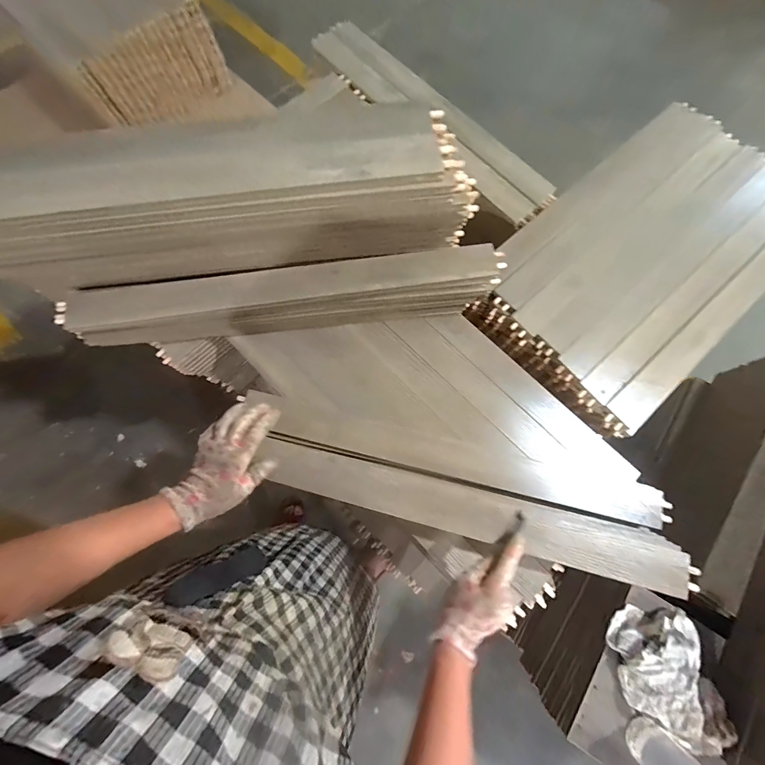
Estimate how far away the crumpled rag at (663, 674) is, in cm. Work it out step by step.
Edges: (632, 605), (693, 764)
Physical size ≈ 27.4 cm
Size in pixels = sqrt((693 - 632)^2 + (764 - 605)^2) = 170 px
Focal length ≈ 360 px
Distance from the camera = focal length * physical size / size in pixels = 360 * 27.4 / 170 = 58.0 cm
